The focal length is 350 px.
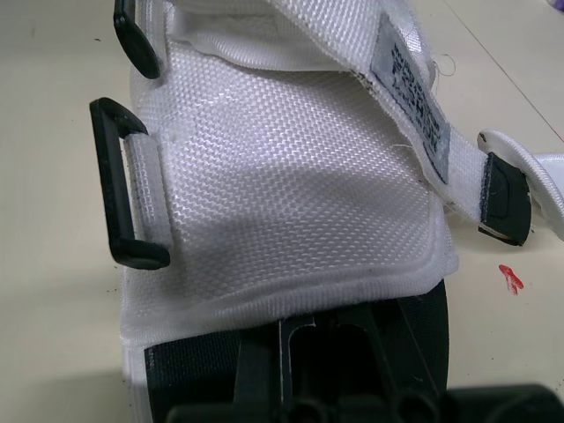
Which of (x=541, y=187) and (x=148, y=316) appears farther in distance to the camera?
(x=541, y=187)

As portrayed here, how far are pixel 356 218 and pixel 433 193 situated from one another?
0.087 feet

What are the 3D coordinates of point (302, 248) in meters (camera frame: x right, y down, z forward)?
(0.004, 0.007, 0.068)

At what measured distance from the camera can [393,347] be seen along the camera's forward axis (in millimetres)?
62

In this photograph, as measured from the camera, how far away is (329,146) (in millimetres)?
79

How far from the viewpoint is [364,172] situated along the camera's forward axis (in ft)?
0.26

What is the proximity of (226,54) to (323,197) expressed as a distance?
0.04m

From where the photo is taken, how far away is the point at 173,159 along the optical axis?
0.248 ft

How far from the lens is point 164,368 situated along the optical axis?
0.09 metres

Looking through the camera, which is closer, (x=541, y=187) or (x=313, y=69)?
(x=313, y=69)

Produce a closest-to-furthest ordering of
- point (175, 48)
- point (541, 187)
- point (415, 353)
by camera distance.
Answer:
point (415, 353), point (175, 48), point (541, 187)

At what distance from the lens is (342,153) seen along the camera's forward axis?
7.9 centimetres

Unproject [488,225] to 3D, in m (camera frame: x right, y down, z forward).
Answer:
(0.057, 0.004, 0.095)

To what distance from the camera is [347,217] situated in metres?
0.07

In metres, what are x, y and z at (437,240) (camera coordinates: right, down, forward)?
(0.036, 0.006, 0.080)

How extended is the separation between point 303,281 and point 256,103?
0.04m

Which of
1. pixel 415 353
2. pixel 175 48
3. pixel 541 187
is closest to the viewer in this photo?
pixel 415 353

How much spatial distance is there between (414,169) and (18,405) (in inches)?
4.36

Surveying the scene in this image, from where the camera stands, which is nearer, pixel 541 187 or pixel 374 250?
pixel 374 250

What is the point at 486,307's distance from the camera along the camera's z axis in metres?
0.12

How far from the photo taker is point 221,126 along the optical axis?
77mm

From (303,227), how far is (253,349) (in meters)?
0.03

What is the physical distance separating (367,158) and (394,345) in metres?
0.04
